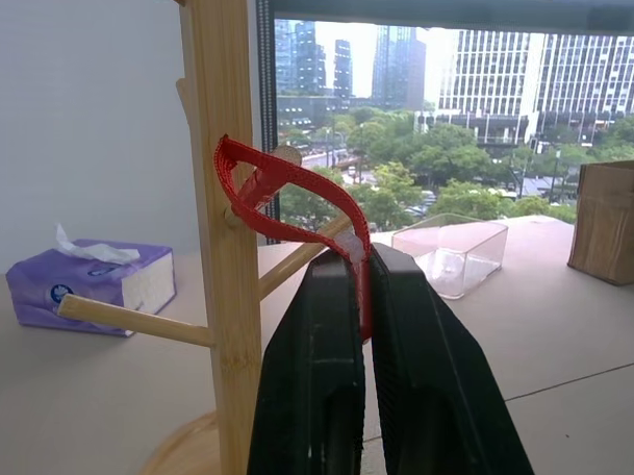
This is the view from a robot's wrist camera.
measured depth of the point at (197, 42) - 6 inches.
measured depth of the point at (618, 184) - 19 inches.
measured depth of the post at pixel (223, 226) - 6 inches.
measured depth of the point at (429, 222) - 22 inches.
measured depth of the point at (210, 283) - 7 inches.
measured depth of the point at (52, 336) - 16 inches.
